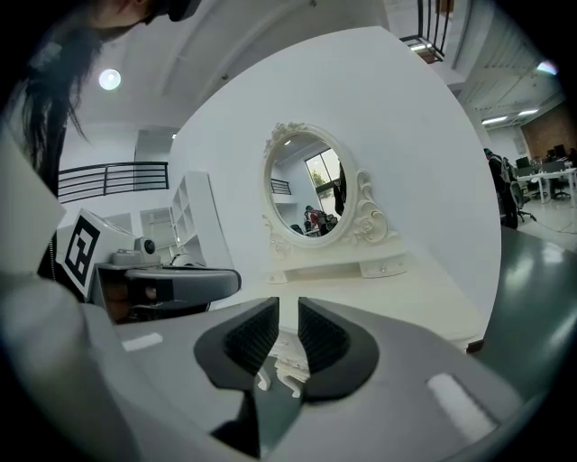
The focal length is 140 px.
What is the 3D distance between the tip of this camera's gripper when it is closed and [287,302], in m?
0.475

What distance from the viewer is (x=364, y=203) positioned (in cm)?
52.1

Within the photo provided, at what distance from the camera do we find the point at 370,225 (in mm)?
516

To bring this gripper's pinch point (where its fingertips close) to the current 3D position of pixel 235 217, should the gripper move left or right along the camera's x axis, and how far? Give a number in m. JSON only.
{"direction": "left", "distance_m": 0.431}

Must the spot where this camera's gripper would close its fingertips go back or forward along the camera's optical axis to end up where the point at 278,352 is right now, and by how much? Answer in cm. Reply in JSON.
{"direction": "forward", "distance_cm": 30.1}

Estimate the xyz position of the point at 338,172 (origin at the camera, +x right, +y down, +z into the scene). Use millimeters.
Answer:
(232, -260, 586)

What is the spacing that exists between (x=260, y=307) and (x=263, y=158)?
817mm

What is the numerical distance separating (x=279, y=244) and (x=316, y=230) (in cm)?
23.7

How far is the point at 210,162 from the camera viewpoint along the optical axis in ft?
4.015

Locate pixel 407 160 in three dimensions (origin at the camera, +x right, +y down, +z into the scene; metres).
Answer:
(0.471, -0.273, 0.406)

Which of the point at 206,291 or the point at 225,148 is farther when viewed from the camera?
the point at 225,148

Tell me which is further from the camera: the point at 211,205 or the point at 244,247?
the point at 211,205

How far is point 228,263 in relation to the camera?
1.256 meters

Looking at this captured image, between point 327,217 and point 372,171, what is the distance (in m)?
0.294

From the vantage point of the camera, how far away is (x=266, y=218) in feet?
2.697

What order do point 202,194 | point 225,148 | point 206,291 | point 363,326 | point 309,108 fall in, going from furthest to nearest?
point 202,194 → point 225,148 → point 309,108 → point 206,291 → point 363,326

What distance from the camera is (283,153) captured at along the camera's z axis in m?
0.725

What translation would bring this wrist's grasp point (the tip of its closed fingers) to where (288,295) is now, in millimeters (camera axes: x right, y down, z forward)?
(8, 242, 459)

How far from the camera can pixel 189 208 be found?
1.202 m

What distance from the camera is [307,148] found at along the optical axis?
2.105 ft

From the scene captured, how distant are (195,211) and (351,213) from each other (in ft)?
4.167

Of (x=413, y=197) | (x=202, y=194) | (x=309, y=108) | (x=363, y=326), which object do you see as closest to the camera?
(x=363, y=326)

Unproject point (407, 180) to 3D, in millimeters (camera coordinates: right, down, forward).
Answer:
(469, -190, 423)

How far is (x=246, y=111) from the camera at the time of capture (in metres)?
0.813

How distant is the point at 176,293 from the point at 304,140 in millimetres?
774

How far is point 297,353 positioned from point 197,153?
207.6 cm

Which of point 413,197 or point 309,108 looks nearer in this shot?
point 413,197
